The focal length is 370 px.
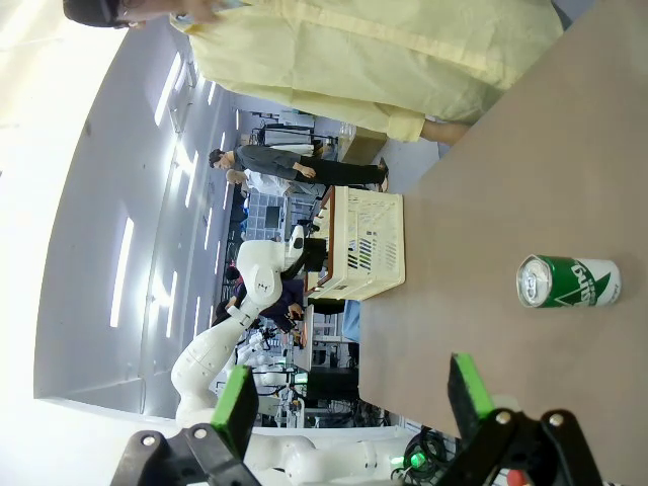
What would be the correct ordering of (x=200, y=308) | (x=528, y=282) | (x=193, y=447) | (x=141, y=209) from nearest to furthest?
(x=193, y=447) < (x=528, y=282) < (x=141, y=209) < (x=200, y=308)

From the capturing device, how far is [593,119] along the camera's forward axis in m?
0.36

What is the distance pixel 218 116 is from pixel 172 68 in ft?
5.59

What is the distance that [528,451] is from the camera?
8.2 cm

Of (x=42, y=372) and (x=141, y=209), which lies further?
(x=141, y=209)

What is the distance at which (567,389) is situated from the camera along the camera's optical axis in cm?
39.1

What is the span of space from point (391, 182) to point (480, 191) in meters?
2.51

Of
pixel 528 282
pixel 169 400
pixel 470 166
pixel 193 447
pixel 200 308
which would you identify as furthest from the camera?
pixel 200 308

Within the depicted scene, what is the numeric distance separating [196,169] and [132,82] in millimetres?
2424

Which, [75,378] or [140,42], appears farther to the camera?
[140,42]

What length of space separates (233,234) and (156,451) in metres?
5.77

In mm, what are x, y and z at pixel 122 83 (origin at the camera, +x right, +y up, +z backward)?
(-1559, 1374, -2473)

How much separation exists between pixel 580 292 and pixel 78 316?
2.73m

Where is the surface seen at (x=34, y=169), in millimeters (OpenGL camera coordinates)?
(-1814, 545, -1852)

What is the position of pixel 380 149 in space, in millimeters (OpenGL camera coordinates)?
(636, 1022, -3471)

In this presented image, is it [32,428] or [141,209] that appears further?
[141,209]

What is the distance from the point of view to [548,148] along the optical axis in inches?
18.31

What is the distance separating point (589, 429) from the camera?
33.0 cm

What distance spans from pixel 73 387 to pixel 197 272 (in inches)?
132.46

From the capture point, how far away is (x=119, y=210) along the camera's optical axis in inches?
111.99

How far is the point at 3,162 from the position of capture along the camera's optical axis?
5.879 feet

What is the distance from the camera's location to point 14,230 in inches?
68.02

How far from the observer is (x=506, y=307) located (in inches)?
22.12
